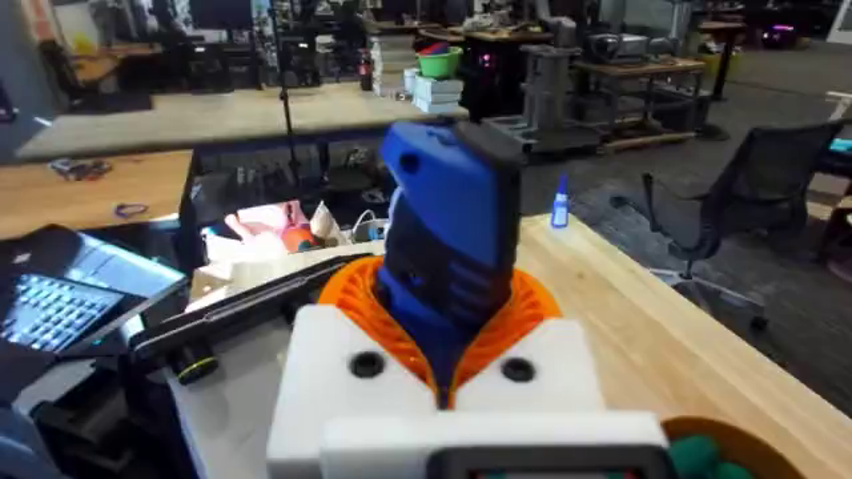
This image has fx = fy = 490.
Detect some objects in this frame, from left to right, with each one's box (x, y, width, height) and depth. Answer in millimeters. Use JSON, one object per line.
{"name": "wooden workbench", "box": [0, 150, 192, 90], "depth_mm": 1294}
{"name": "wooden workbench", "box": [17, 82, 422, 78], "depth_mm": 1974}
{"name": "wooden workbench", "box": [101, 43, 61, 16], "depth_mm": 3436}
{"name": "blue scissors", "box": [113, 204, 36, 16], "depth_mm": 1233}
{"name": "wooden workbench", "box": [173, 216, 679, 263], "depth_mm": 686}
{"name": "book stack", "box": [370, 35, 47, 61], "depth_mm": 2264}
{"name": "book stack", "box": [413, 75, 50, 39], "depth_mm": 2068}
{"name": "green plastic bowl", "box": [417, 47, 45, 32], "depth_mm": 2085}
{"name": "wooden workbench", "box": [447, 27, 105, 16], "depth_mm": 3867}
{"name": "small blue glue bottle", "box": [551, 174, 19, 55], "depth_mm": 993}
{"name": "wooden workbench", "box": [572, 59, 134, 18], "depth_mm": 3868}
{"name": "black office chair", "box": [611, 121, 233, 209], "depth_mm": 1597}
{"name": "wooden bowl", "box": [663, 416, 142, 63], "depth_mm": 432}
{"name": "wooden workbench", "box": [699, 20, 48, 13], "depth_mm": 4246}

